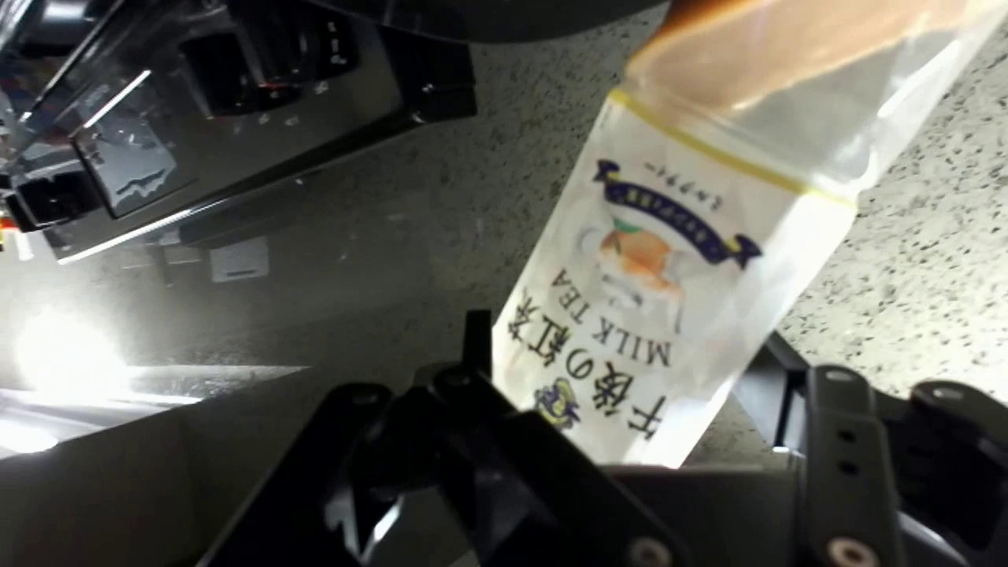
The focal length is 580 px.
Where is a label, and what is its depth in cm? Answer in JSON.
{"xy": [687, 241], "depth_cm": 12.3}
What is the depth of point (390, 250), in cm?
53.8
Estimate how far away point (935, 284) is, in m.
0.282
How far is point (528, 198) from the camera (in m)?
0.429
